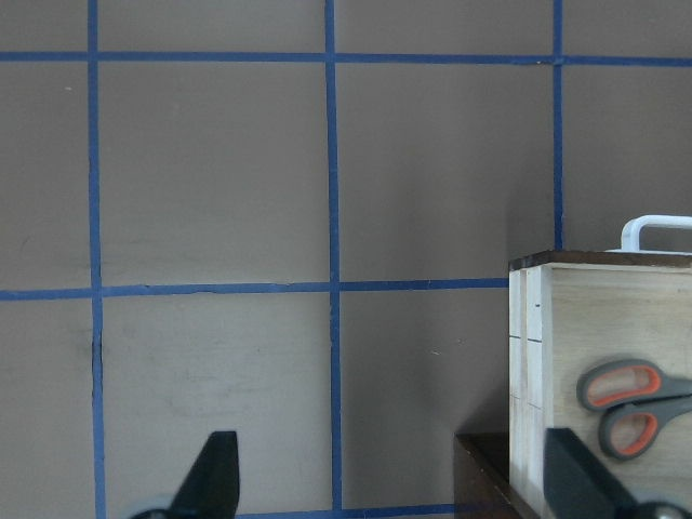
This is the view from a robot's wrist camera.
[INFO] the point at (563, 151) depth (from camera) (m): 0.54
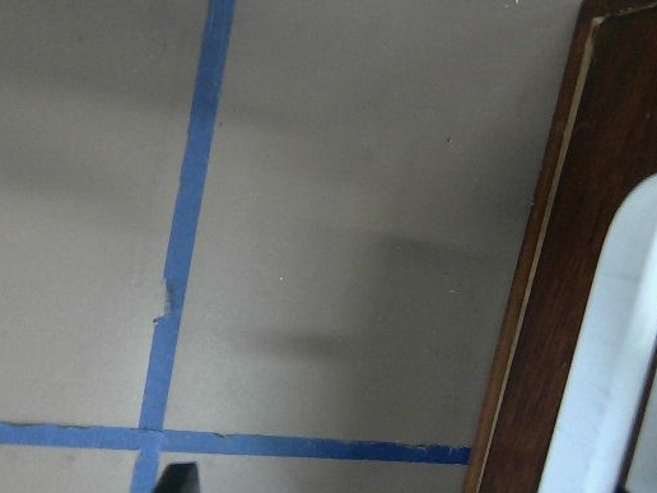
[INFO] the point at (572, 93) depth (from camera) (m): 0.27
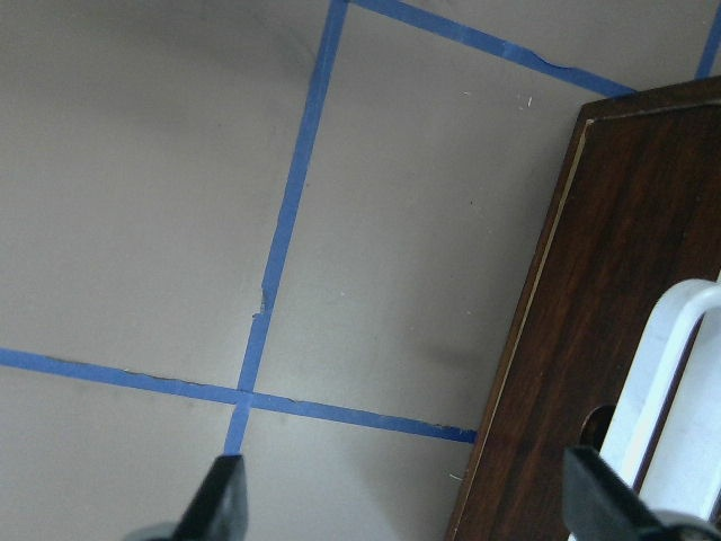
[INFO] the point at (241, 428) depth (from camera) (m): 0.33
